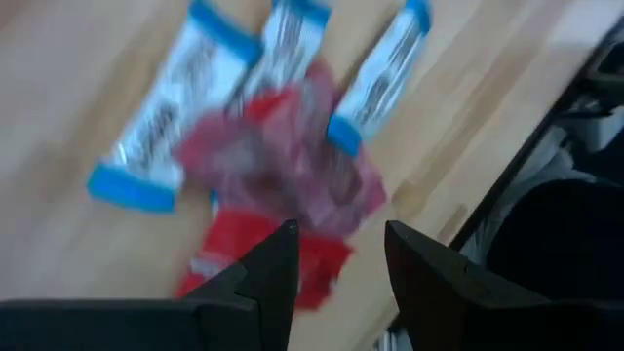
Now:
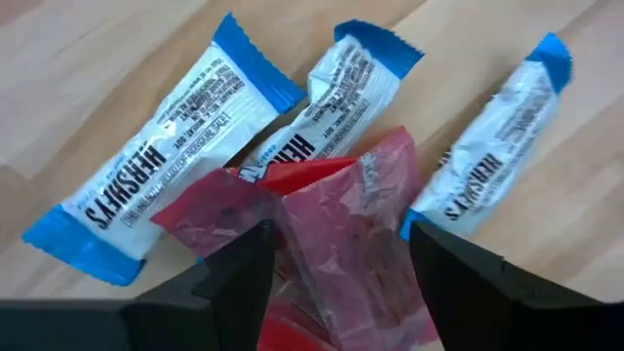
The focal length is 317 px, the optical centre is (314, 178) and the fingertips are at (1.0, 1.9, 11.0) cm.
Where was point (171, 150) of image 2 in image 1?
[181, 104]
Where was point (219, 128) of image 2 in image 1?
[210, 82]
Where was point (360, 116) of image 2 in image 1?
[302, 55]
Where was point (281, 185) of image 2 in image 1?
[260, 113]
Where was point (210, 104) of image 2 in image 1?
[200, 66]
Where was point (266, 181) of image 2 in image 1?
[252, 113]
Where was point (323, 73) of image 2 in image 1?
[270, 32]
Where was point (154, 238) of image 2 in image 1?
[182, 170]
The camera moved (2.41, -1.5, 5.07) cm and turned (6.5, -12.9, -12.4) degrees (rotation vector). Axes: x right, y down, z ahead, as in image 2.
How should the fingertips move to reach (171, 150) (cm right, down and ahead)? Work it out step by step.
In image 1: (181, 104)
Lens distortion: small
With the camera's turn undone = (181, 104) rotated by (-6.5, 12.9, 12.4) degrees = (274, 127)
Disparity in x = 274 - 171 = 103 px
Pixels from centre = 274 - 314 = -40 px
Depth = (focal length · move right - pixels from centre · move ahead) / disparity = (317 · 2.41 - (-40) · 5.07) / 103 = (763.97 - (-202.8)) / 103 = 966.77 / 103 = 9.4 cm
Right of the camera = (x - centre x) · depth / focal length = (171 - 314) · 9.4 / 317 = -4.2 cm
Down from the camera = (y - centre y) · depth / focal length = (150 - 178) · 9.4 / 317 = -0.8 cm
From the fingertips = (right, down, depth) - fingertips = (-4.2, -0.8, 9.4) - (1.0, 1.9, 11.0) = (-5.2, -2.7, -1.6) cm
Is that point where the fingertips would close? no
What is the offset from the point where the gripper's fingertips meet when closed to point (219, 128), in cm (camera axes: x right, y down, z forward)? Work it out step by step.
In image 1: (210, 82)
Lens distortion: small
With the camera's turn undone = (210, 82) rotated by (-6.5, 12.9, 12.4) degrees = (304, 112)
Disparity in x = 304 - 219 = 85 px
Pixels from centre = 304 - 314 = -10 px
Depth = (focal length · move right - pixels from centre · move ahead) / disparity = (317 · 2.41 - (-10) · 5.07) / 85 = (763.97 - (-50.7)) / 85 = 814.67 / 85 = 9.6 cm
Right of the camera = (x - centre x) · depth / focal length = (219 - 314) · 9.6 / 317 = -2.9 cm
Down from the camera = (y - centre y) · depth / focal length = (128 - 178) · 9.6 / 317 = -1.5 cm
From the fingertips = (right, down, depth) - fingertips = (-2.9, -1.5, 9.6) - (1.0, 1.9, 11.0) = (-3.9, -3.4, -1.4) cm
Is that point where the fingertips would close? no
